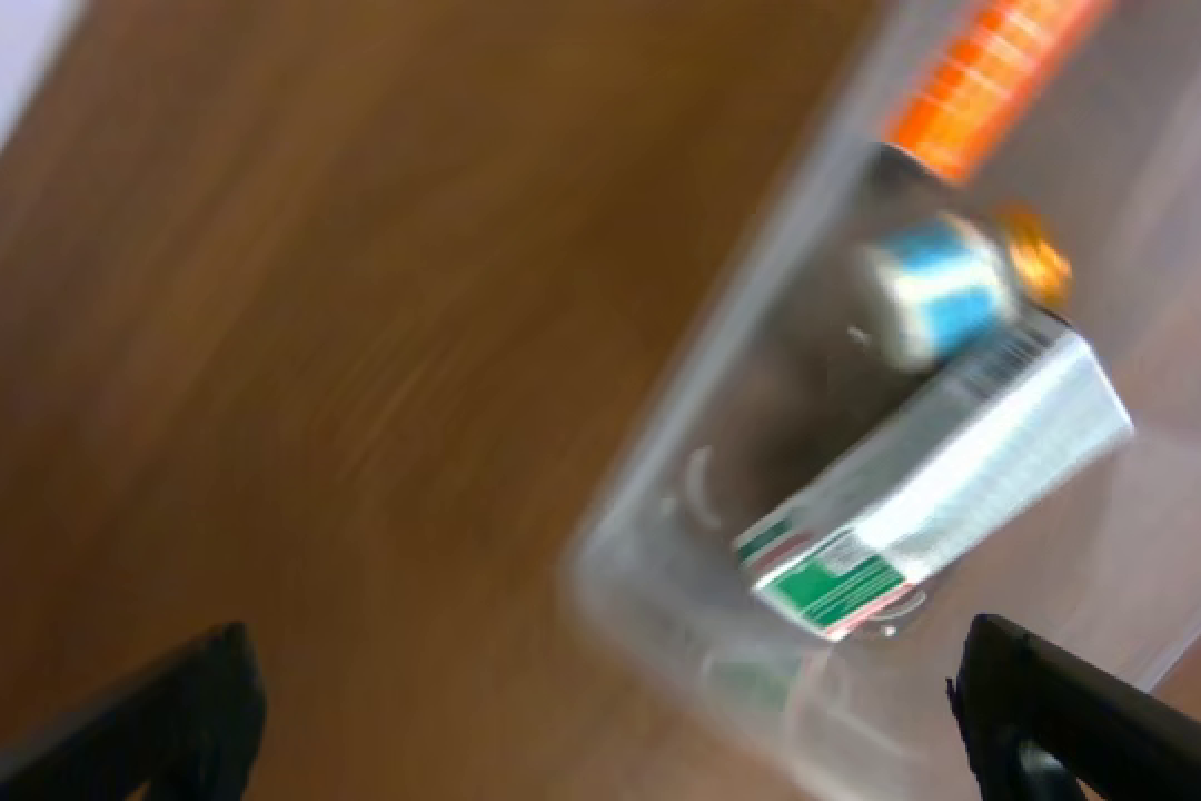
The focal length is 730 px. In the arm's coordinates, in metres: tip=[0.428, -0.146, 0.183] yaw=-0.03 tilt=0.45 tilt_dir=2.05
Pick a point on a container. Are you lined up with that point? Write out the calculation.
Container: pixel (1159, 154)
Going straight down, the gripper lands at: (726, 460)
Gap right in the image: about 0.143 m
Gap up in the image: about 0.110 m
Image right, in the arm's axes = (cos(yaw), sin(yaw)) = (cos(-0.03), sin(-0.03)) = (1.000, -0.030)
Image up, in the arm's axes = (-sin(yaw), cos(yaw)) = (0.030, 1.000)
Move = gap right * image right + gap up * image up = 0.143 * (1.000, -0.030) + 0.110 * (0.030, 1.000) = (0.146, 0.106) m
New position = tip + move = (0.428, -0.146) + (0.146, 0.106) = (0.574, -0.040) m
Length of the move = sqrt(0.146^2 + 0.106^2) = 0.180 m
Lined up (within 0.02 m)? 0.180 >= 0.02, so no
